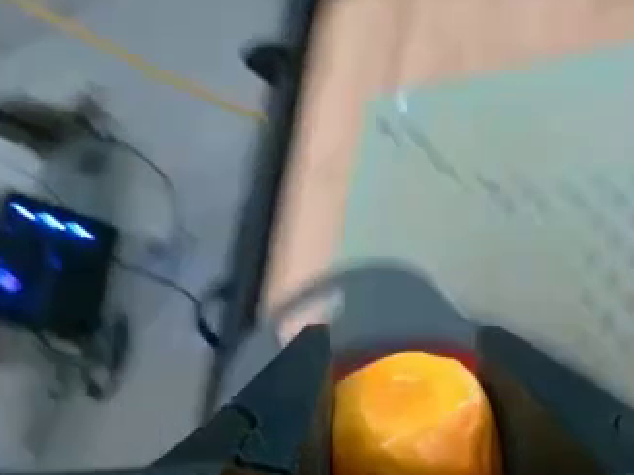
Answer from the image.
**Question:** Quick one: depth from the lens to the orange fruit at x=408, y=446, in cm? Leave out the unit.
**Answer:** 8.4

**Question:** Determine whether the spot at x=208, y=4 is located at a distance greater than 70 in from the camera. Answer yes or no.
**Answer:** yes

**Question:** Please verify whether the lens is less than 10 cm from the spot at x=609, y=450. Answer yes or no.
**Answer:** yes

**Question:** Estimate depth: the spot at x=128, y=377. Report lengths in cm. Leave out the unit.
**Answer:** 243.0

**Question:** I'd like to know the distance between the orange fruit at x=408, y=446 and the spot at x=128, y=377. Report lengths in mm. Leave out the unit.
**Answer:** 2507

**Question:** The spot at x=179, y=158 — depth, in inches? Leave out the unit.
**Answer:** 104.4

